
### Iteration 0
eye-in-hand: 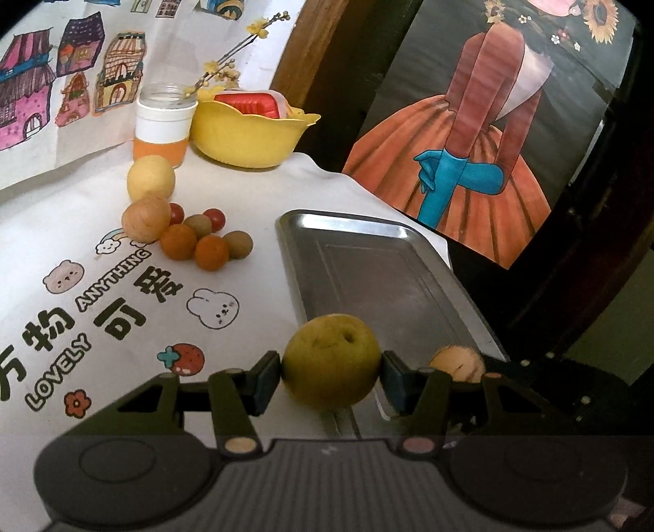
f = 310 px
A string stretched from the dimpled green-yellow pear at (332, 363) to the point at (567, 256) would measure 95 cm.

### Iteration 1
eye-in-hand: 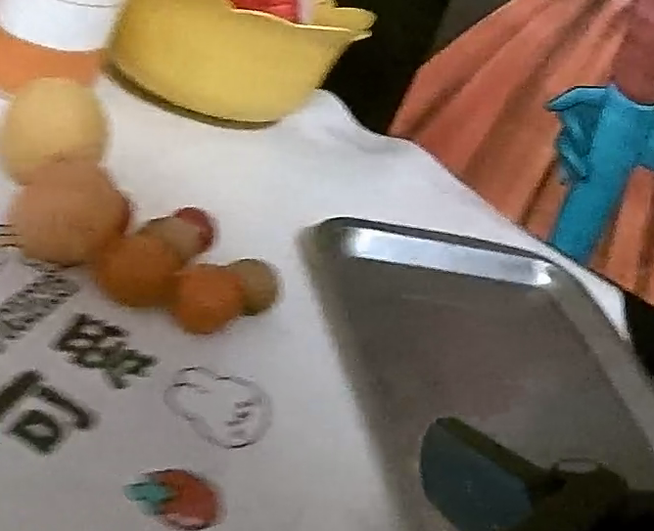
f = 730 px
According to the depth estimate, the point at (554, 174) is 86 cm from the camera.
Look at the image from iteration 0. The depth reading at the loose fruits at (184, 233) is 23 cm.
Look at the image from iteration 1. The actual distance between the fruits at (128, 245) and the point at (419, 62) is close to 62 cm.
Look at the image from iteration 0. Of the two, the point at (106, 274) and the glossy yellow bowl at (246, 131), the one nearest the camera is the point at (106, 274).
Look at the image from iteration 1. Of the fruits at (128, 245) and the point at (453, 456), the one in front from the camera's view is the point at (453, 456).
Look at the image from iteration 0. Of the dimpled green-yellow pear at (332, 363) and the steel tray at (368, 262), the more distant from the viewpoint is the steel tray.
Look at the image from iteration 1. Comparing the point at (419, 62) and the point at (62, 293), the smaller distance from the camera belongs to the point at (62, 293).
